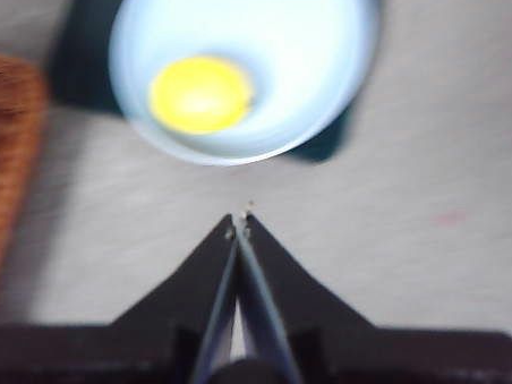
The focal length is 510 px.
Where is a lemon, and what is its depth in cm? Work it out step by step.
Location: (201, 94)
Edge pixels: (201, 56), (201, 134)
Apparent size = 134 - 56 = 78 px
Actual size: about 5.7 cm
Depth = focal length * actual size / apparent size = 510 * 5.7 / 78 = 37.3 cm
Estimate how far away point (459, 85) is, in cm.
38.2
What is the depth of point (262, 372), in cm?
6.9
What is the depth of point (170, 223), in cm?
40.9
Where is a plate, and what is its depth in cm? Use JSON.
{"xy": [275, 5], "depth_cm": 41.0}
